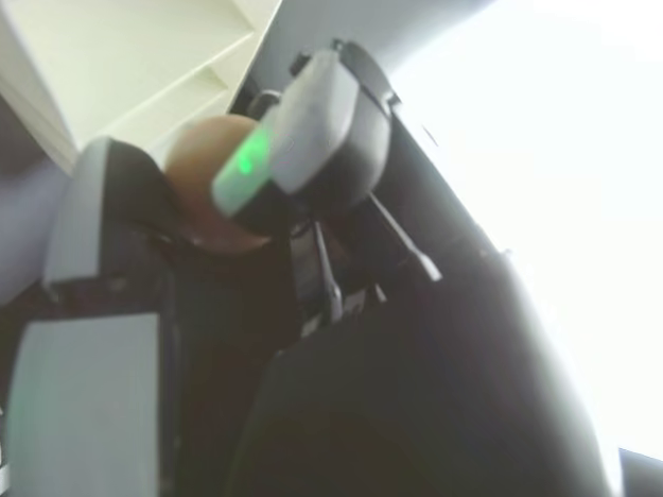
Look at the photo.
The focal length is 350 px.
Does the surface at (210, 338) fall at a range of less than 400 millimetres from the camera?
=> no
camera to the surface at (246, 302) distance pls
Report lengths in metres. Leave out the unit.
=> 0.765
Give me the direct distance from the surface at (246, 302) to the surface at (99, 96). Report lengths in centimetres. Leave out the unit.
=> 64.0
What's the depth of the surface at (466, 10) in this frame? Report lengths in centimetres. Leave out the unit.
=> 29.0
